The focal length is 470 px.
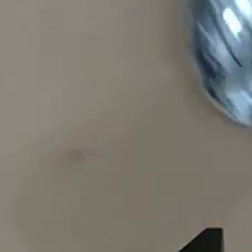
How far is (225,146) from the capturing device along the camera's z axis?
16.5cm

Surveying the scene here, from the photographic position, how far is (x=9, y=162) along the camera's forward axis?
0.165m

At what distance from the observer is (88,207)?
166 mm

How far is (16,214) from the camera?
0.166 metres

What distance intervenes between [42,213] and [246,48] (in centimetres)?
8.7

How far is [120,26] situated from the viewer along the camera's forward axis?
6.41 inches

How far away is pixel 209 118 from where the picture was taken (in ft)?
0.541

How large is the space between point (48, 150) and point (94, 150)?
0.014 meters

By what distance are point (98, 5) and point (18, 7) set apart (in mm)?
25

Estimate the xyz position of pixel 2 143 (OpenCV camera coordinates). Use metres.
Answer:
(-0.039, 0.006, 0.164)

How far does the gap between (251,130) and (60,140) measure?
66 mm

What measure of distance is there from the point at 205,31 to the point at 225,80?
0.053ft

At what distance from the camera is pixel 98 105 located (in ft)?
0.538

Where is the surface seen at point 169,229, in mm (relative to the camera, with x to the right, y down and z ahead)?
(16, 37, 167)

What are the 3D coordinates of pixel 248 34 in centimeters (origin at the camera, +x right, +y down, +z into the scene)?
(3.6, -2.7, 13.7)

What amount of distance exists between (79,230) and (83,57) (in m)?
0.058

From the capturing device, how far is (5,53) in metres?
0.163

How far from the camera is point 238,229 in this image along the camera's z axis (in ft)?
0.548
